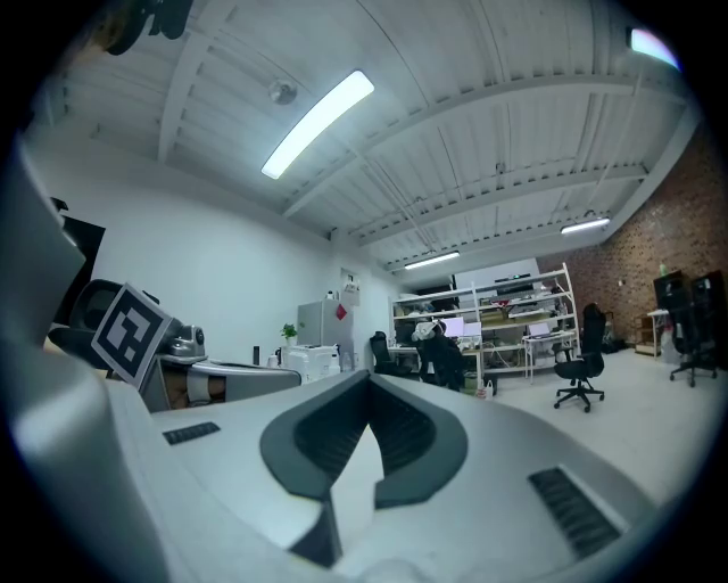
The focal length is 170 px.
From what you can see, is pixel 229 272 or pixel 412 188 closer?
pixel 229 272

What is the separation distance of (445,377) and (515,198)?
258.5 cm

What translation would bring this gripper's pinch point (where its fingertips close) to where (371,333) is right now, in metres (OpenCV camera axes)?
(0.091, 0.737, 2.926)

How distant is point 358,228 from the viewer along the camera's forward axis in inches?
114.40

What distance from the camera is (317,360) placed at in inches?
46.35

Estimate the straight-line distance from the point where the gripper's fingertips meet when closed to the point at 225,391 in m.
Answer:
0.109

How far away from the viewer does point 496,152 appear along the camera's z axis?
4.267 ft

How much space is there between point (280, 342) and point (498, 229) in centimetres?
418.2

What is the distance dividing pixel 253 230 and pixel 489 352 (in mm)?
4379

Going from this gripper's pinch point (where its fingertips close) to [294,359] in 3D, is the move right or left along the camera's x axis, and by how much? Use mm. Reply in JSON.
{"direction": "left", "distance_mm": 556}

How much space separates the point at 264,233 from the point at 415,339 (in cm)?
237.3

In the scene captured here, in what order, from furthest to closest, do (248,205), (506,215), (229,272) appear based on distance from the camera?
(506,215) > (248,205) > (229,272)

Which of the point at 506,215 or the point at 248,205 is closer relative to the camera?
the point at 248,205

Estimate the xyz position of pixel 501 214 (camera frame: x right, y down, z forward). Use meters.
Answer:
(2.322, -1.294, 2.368)

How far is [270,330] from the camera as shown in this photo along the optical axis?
5.874ft

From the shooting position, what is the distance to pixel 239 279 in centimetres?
160.3

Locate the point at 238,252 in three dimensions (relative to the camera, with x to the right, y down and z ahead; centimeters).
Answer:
(-143.5, -41.6, 162.6)

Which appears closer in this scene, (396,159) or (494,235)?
(396,159)

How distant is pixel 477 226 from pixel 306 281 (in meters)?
3.144

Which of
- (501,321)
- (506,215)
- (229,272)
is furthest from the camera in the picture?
(501,321)

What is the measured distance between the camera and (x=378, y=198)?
86.78 inches

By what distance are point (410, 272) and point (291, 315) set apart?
11.147 ft

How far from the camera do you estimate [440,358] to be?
201.6 cm

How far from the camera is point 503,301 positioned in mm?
2725

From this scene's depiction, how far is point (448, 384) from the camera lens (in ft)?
6.110

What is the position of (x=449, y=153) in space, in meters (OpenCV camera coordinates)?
(0.895, -1.468, 1.444)

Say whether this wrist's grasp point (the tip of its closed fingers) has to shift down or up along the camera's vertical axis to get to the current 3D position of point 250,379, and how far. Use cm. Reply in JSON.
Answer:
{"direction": "down", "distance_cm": 2.4}
